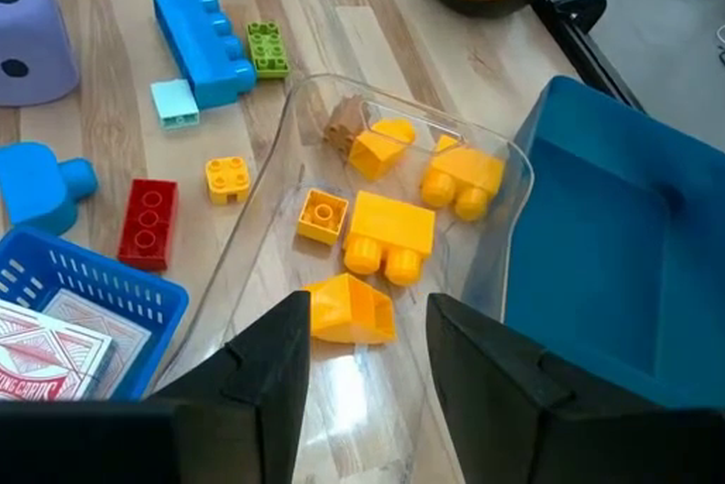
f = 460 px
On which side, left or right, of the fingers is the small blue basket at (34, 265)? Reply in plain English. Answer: Going by the photo, left.
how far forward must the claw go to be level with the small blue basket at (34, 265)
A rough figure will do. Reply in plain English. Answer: It's 162 millimeters.
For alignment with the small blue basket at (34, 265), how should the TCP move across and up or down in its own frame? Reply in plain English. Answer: Go 194 millimeters left and 62 millimeters down.
